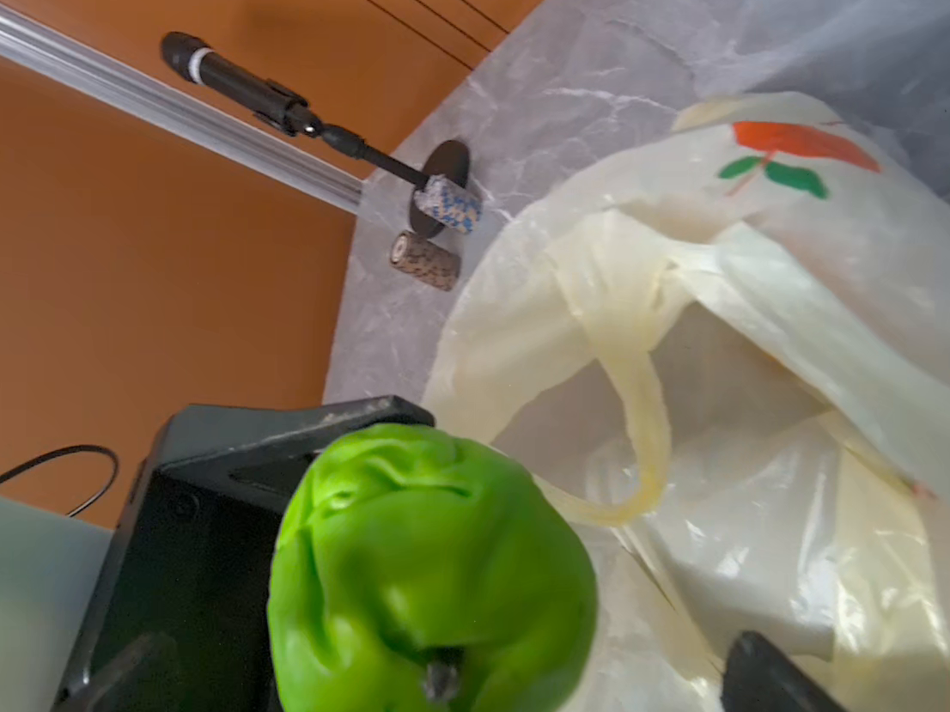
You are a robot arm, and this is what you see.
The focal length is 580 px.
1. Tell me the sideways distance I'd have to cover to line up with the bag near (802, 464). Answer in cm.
16.8 cm right
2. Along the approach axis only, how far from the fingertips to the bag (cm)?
15.1 cm
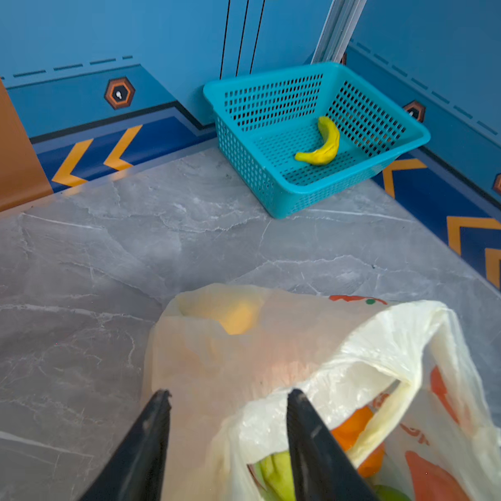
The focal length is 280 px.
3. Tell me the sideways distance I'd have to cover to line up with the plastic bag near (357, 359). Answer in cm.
7.3 cm right
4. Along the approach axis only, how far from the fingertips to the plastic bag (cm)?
5.2 cm
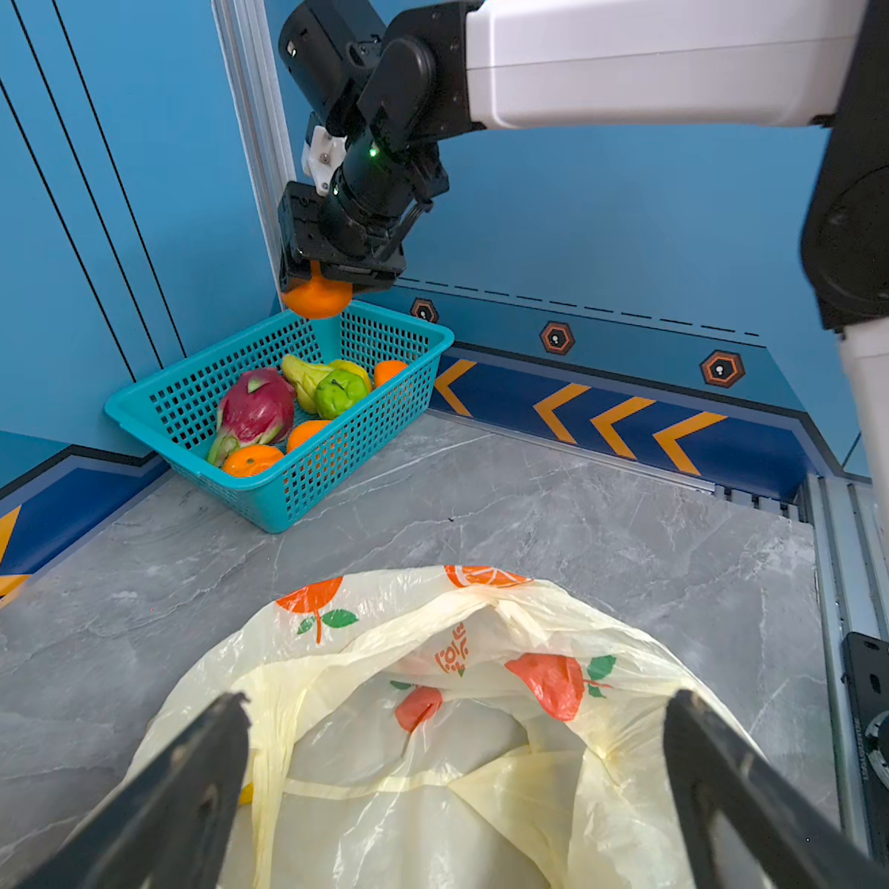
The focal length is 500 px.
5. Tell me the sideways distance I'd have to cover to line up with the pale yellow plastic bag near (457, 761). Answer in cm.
0.3 cm right
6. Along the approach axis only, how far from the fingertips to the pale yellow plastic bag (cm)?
16.6 cm
